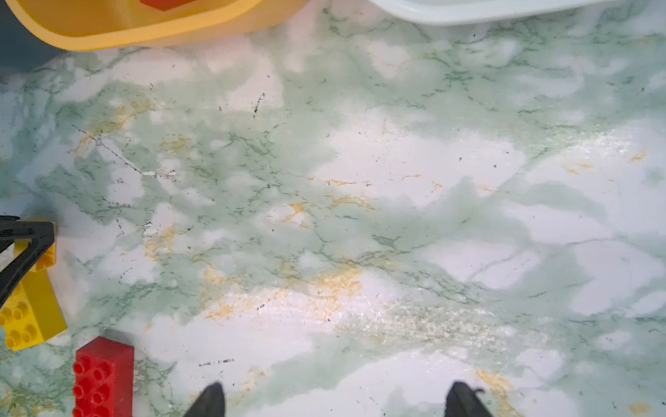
What is the distance between the camera and the spot at x=171, y=400?
The spot at x=171, y=400 is at a depth of 28.1 cm.
Is the camera closer to the spot at x=32, y=229 than to the spot at x=272, y=29?
Nope
The spot at x=44, y=404 vs the spot at x=53, y=78: how much deeper into the scene is the first?
The offset in depth of the spot at x=44, y=404 relative to the spot at x=53, y=78 is 5.7 cm.
Guess how far the spot at x=269, y=379 is from the lens.
Seen from the camera, the spot at x=269, y=379 lies at a depth of 26.0 cm.
